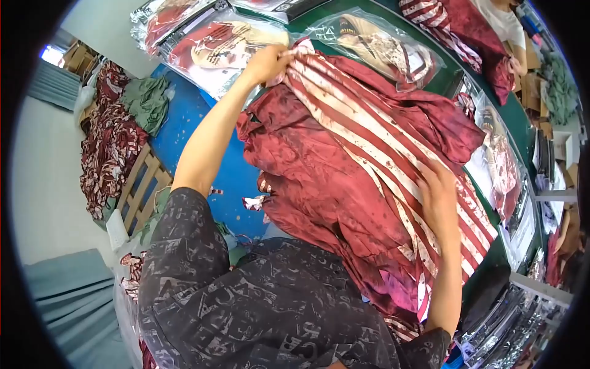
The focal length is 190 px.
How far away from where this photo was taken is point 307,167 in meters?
0.398

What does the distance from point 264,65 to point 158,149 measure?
150.4 centimetres

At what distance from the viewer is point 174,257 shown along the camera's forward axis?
6.56 inches

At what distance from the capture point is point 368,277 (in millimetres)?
517

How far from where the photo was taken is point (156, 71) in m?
1.200

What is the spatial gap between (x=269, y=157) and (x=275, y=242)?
0.731ft

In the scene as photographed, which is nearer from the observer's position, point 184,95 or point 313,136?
point 313,136

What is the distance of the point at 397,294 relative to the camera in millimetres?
474

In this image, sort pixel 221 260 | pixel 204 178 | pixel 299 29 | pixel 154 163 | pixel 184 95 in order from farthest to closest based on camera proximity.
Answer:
1. pixel 184 95
2. pixel 154 163
3. pixel 299 29
4. pixel 204 178
5. pixel 221 260

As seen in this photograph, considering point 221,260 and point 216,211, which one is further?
point 216,211

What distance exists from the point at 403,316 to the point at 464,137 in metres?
0.614

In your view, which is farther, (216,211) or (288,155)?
(216,211)

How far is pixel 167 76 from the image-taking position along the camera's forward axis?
1224 mm

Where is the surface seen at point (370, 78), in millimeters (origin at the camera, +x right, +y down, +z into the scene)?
(163, -267, 386)

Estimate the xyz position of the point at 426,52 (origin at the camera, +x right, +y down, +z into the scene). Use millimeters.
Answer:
(355, -391, 352)

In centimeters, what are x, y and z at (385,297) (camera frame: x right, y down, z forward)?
(28.7, 38.1, 54.0)

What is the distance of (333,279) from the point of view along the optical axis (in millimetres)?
340

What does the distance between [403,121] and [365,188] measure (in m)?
0.195

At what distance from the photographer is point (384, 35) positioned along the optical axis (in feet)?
1.197

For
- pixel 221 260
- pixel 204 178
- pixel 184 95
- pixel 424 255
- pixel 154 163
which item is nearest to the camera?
pixel 221 260

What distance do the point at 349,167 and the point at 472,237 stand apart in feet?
1.416

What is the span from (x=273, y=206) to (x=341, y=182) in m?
0.260

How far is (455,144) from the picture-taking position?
35.4 centimetres
